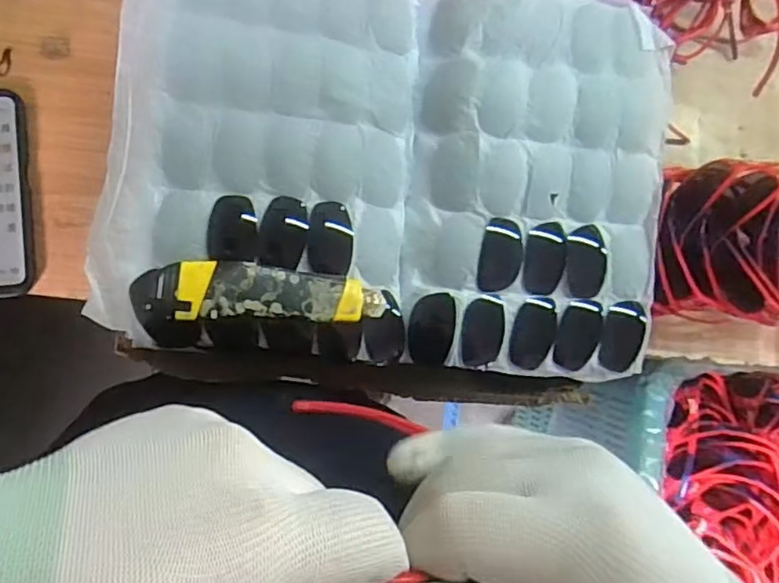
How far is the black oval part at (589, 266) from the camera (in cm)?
47.0
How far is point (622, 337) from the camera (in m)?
0.46
